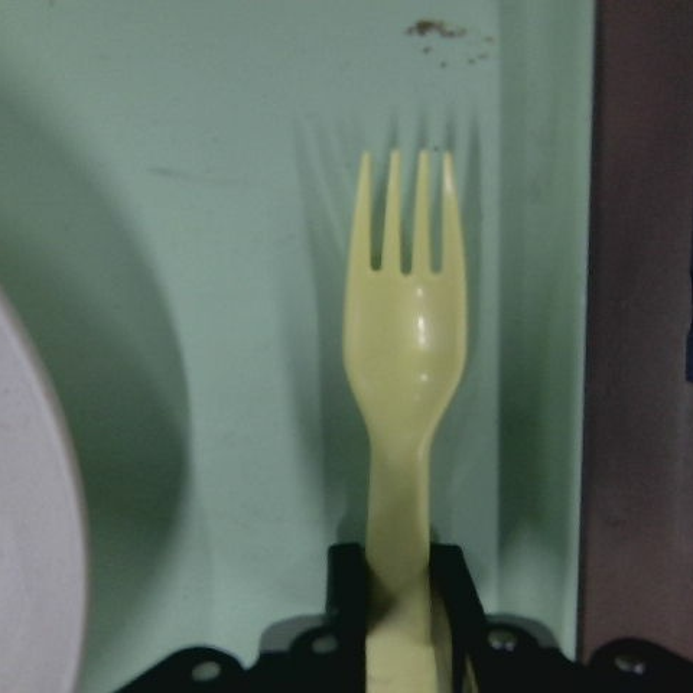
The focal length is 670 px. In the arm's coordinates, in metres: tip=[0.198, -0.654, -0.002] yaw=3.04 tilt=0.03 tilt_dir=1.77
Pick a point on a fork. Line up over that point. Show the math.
Fork: pixel (404, 321)
Where the gripper would land: (395, 590)
Offset right in the image ≈ 0.001 m
Offset up in the image ≈ 0.065 m
Image right, in the arm's axes = (cos(yaw), sin(yaw)) = (cos(3.04), sin(3.04)) = (-0.995, 0.101)
Image up, in the arm's axes = (-sin(yaw), cos(yaw)) = (-0.101, -0.995)
Move = offset right × image right + offset up × image up = 0.001 × (-0.995, 0.101) + 0.065 × (-0.101, -0.995) = (-0.008, -0.065) m
Target = tip + move = (0.198, -0.654) + (-0.008, -0.065) = (0.190, -0.719) m
Distance to move = √((-0.008)² + (-0.065)²) = 0.065 m
Lined up before moving (within 0.02 m)? 0.065 ≥ 0.02, so no
